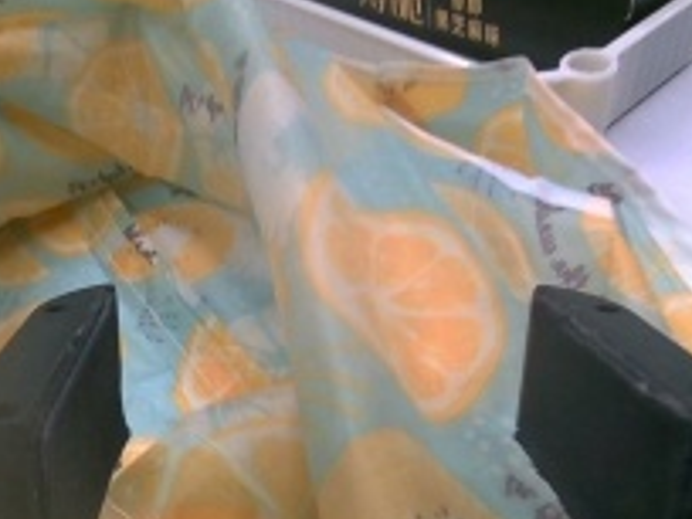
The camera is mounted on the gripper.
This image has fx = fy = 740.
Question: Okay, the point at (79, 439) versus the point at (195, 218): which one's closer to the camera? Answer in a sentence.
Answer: In the comparison between the point at (79, 439) and the point at (195, 218), the closer to the camera is the point at (79, 439).

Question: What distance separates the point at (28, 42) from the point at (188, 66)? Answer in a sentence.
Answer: The straight-line distance between the point at (28, 42) and the point at (188, 66) is 4.8 cm.

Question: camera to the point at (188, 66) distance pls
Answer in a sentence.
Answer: The distance from the camera to the point at (188, 66) is 21.5 cm.

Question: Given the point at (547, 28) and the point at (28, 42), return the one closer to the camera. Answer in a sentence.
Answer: Of the point at (28, 42) and the point at (547, 28), the one nearer the lens is the point at (28, 42).

